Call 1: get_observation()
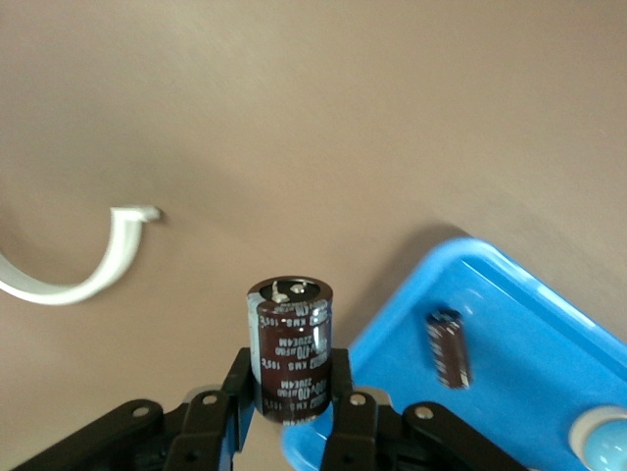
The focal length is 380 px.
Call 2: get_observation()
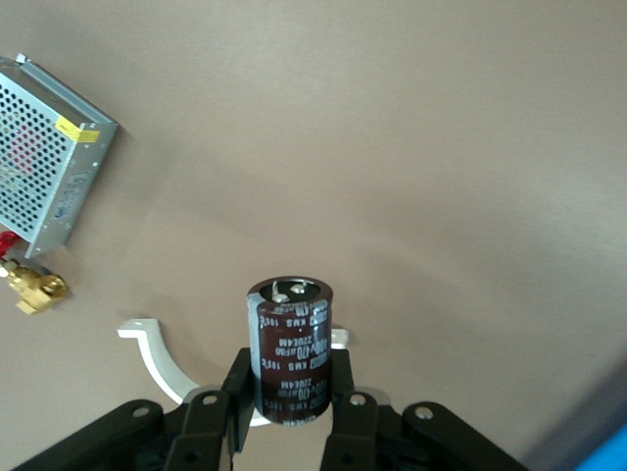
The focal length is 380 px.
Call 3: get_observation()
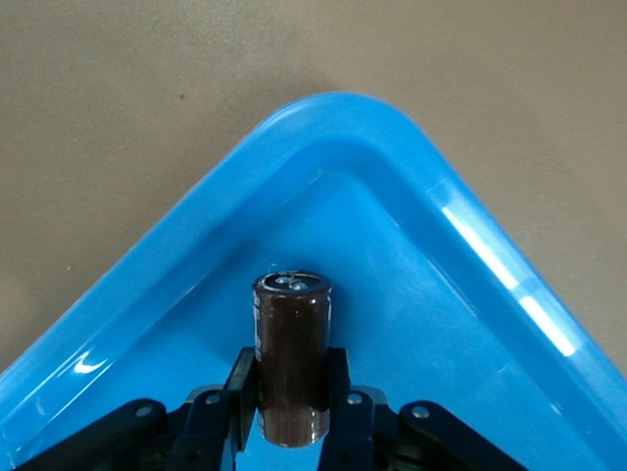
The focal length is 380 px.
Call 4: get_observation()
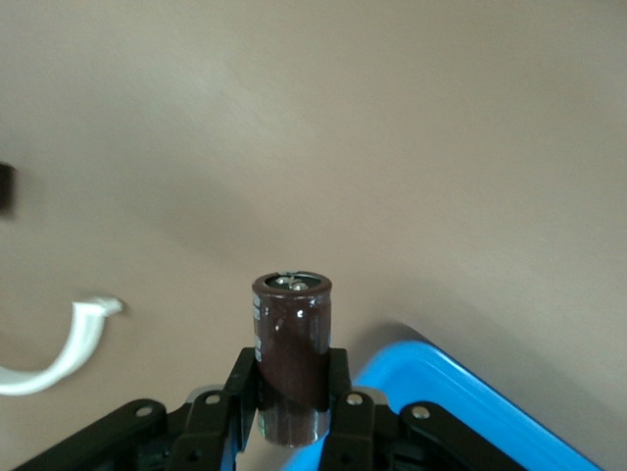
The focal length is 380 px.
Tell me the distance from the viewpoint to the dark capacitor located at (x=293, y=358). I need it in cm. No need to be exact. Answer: 13 cm
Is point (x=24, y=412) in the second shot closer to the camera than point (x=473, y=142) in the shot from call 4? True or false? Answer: False
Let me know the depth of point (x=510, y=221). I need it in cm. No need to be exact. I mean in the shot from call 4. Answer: 31 cm
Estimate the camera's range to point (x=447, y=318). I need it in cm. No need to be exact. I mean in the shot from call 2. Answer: 30 cm
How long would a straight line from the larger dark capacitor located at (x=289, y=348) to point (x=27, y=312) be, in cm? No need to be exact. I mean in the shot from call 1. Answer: 36 cm
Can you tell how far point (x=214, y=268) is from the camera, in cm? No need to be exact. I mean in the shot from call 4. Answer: 34 cm
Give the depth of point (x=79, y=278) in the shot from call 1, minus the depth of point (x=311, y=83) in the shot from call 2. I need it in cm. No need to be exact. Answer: 8 cm
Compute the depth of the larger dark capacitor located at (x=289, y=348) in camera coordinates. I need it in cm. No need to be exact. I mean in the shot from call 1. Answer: 13 cm
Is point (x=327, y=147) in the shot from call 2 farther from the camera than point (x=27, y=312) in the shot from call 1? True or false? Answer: False
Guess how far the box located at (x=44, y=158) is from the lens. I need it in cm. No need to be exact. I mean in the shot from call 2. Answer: 28 cm
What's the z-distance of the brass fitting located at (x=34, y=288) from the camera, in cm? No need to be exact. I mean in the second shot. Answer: 34 cm
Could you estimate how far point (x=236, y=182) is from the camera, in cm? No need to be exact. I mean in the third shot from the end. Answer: 30 cm
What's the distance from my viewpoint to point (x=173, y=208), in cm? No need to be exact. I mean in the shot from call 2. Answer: 32 cm
